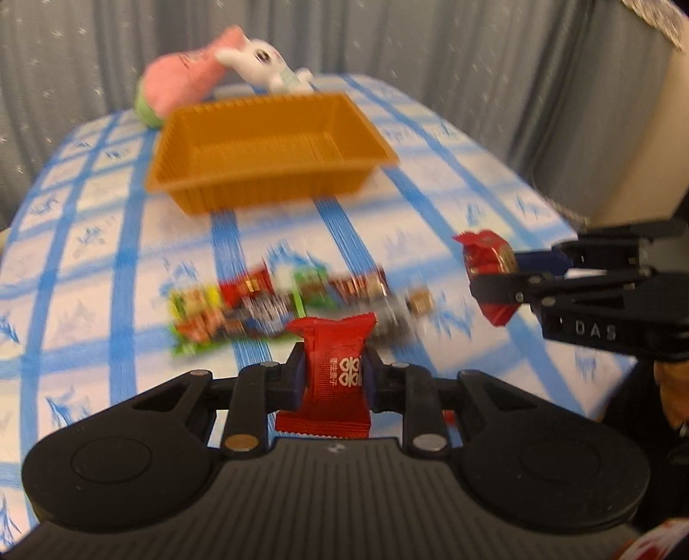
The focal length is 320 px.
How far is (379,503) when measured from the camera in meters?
0.04

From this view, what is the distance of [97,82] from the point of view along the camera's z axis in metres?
0.52

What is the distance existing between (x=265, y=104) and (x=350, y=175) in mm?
200

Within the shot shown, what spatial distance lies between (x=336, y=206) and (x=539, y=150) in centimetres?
136.1

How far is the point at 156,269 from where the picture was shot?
0.956 ft

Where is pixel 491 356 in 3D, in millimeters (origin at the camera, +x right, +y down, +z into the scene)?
(138, 75, 255)

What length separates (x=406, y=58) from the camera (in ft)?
2.65

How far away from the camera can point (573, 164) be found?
0.99 m

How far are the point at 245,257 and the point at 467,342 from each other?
22.5 centimetres

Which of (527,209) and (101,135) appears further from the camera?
(101,135)

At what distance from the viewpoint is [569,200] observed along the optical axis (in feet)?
3.61

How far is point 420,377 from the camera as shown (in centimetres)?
9.3

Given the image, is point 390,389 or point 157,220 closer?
point 390,389

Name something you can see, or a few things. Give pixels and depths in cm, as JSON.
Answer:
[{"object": "plain red snack packet", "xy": [332, 345], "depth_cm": 13.1}, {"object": "orange tray", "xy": [224, 189], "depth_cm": 31.8}]

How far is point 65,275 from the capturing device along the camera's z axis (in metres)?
0.27

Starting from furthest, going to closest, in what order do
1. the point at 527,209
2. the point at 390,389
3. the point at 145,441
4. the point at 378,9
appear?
the point at 378,9 > the point at 527,209 > the point at 390,389 > the point at 145,441

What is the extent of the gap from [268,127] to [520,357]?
0.45 m

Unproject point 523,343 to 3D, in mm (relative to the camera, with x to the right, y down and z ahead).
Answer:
(180, 69, 265)
